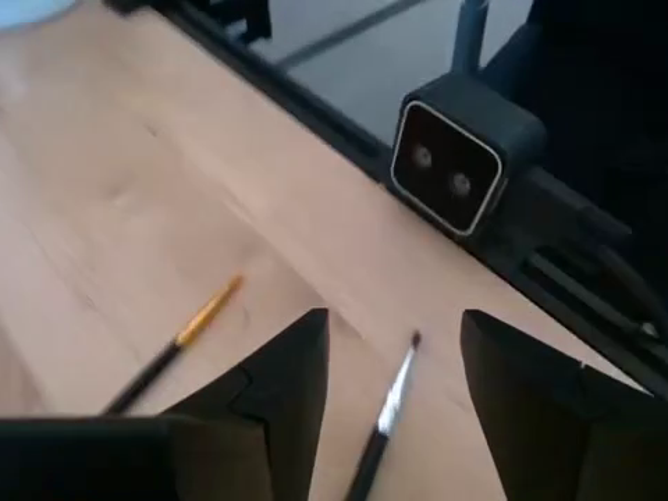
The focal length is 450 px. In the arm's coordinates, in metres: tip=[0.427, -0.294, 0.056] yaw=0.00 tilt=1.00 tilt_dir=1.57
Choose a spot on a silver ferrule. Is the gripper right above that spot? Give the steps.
Silver ferrule: at (386, 408)
Going straight down, the gripper lands at: (387, 408)
Error right in the picture ≈ -0.001 m
Error up in the picture ≈ 0.000 m
Picture right, in the arm's axes = (cos(yaw), sin(yaw)) = (cos(0.00), sin(0.00)) = (1.000, 0.000)
Picture up, in the arm's axes = (-sin(yaw), cos(yaw)) = (0.000, 1.000)
Move = error right * picture right + error up * picture up = -0.001 * (1.000, 0.000) + 0.000 * (0.000, 1.000) = (-0.001, 0.000) m
New position = tip + move = (0.427, -0.294) + (-0.001, 0.000) = (0.426, -0.294) m
Distance to move = sqrt((-0.001)^2 + 0.000^2) = 0.001 m
Lined up (within 0.02 m)? 0.001 < 0.02, so yes
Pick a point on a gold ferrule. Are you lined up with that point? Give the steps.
Gold ferrule: at (205, 316)
Going straight down, the gripper lands at: (387, 408)
Error right in the picture ≈ -0.067 m
Error up in the picture ≈ 0.032 m
Picture right, in the arm's axes = (cos(yaw), sin(yaw)) = (cos(0.00), sin(0.00)) = (1.000, 0.000)
Picture up, in the arm's axes = (-sin(yaw), cos(yaw)) = (0.000, 1.000)
Move = error right * picture right + error up * picture up = -0.067 * (1.000, 0.000) + 0.032 * (0.000, 1.000) = (-0.067, 0.032) m
New position = tip + move = (0.427, -0.294) + (-0.067, 0.032) = (0.360, -0.262) m
Distance to move = sqrt((-0.067)^2 + 0.032^2) = 0.074 m
Lined up (within 0.02 m)? 0.074 >= 0.02, so no
